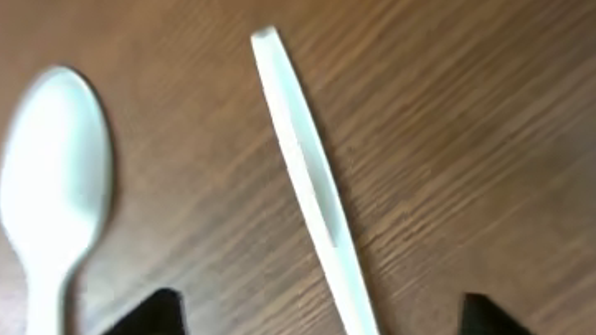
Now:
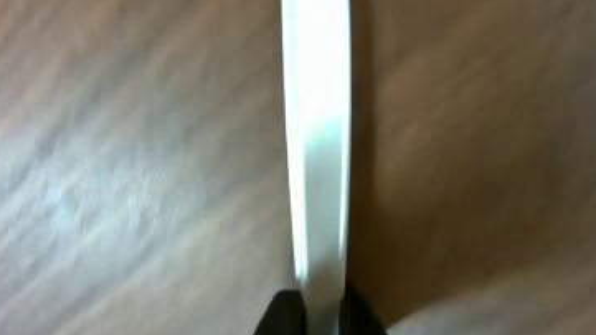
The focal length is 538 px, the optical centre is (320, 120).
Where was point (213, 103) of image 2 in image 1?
[285, 227]
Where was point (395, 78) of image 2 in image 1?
[387, 215]
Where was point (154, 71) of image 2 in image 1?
[251, 208]
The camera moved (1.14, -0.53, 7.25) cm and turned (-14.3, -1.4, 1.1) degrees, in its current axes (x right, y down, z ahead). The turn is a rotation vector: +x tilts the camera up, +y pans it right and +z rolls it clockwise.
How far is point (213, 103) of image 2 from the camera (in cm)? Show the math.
Match in image 1: (285, 227)
Lens distortion: small
With the camera's turn undone = (285, 227) rotated by (14.3, 1.4, -1.1) degrees = (299, 92)
Shift in x = 299 − 213 = 86 px
Pixels from centre = 299 − 320 = -21 px
Depth = (focal length × move right − pixels from centre × move ahead) ÷ shift = (538 × 1.14 − (-21) × 7.25) ÷ 86 = (613.32 − (-152.25)) ÷ 86 = 765.57 ÷ 86 = 8.9 cm
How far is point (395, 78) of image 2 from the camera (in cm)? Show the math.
Match in image 1: (387, 215)
Lens distortion: small
With the camera's turn undone = (387, 215) rotated by (14.3, 1.4, -1.1) degrees = (400, 78)
Shift in x = 400 − 395 = 5 px, too small to triangulate
Estimated depth ≈ 8.1 cm
